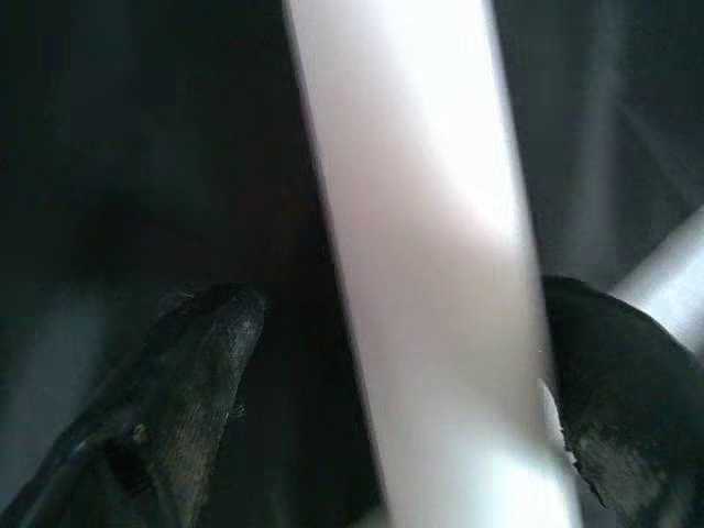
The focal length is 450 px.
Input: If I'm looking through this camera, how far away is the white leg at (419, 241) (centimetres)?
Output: 7.7 centimetres
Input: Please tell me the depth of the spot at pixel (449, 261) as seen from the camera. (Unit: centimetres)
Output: 7.7 centimetres
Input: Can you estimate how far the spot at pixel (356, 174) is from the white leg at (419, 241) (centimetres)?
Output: 1.6 centimetres
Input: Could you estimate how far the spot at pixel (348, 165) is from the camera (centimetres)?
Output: 7.9 centimetres
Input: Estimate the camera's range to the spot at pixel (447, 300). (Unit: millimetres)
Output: 77 millimetres
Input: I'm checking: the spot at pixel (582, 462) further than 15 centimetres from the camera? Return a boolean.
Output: false
